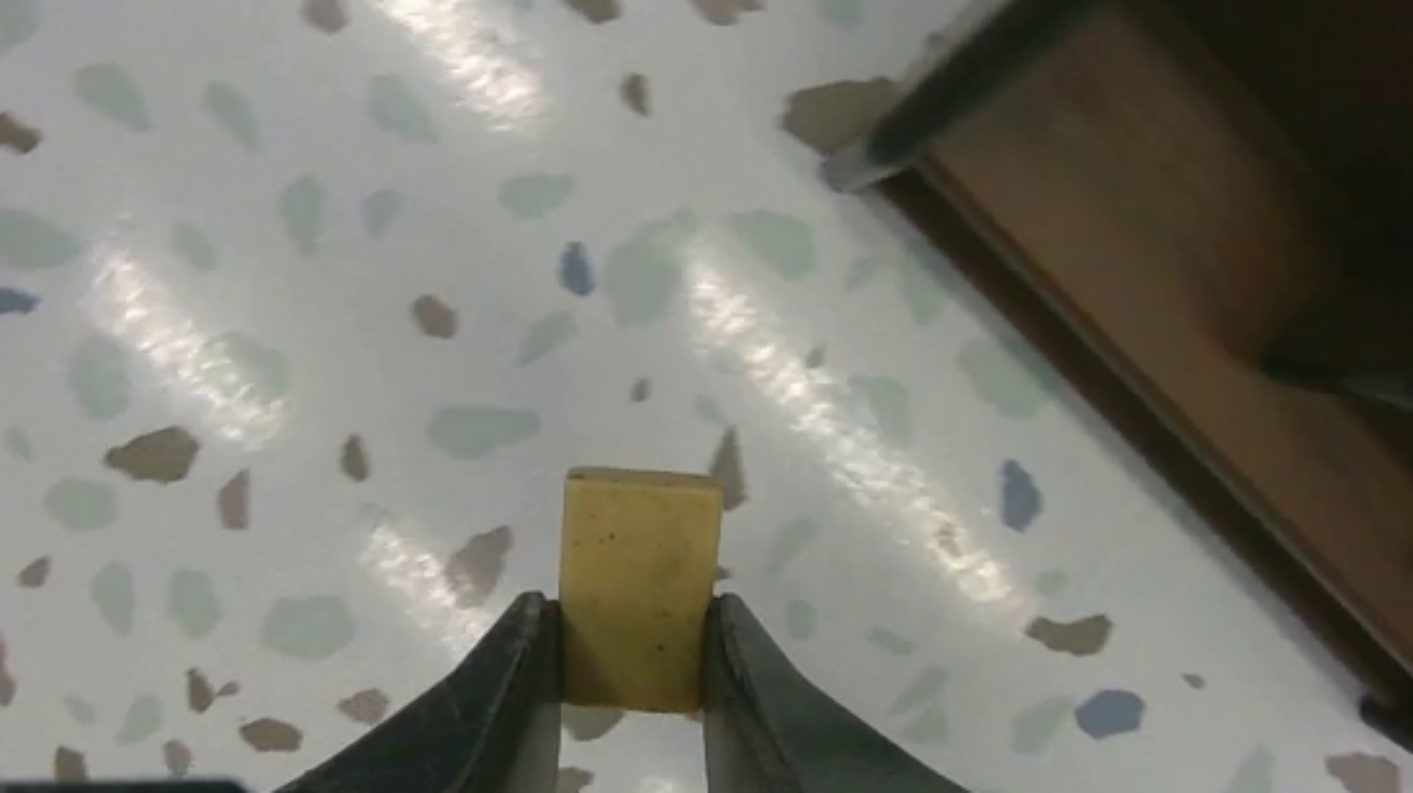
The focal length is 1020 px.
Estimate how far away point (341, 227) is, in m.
0.212
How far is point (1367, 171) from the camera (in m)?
0.152
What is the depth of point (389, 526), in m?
0.223
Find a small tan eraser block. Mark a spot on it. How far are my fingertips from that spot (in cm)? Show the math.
Where the fingertips would meet: at (631, 614), depth ≈ 14.9 cm
Small tan eraser block: at (639, 529), depth ≈ 13.8 cm
Forward = object depth − fingertip depth = 13.8 − 14.9 = -1.1 cm
Right of the fingertips ≈ 0.1 cm
Down from the fingertips ≈ -1.3 cm
Straight-line distance = √(forward² + right² + down²) = √((-1.1)² + 0.1² + (-1.3)²) = 1.7 cm
